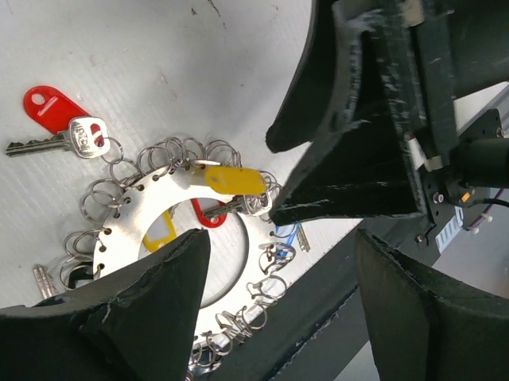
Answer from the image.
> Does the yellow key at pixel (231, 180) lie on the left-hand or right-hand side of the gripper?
Left.
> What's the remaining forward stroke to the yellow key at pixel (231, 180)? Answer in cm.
7.8 centimetres.
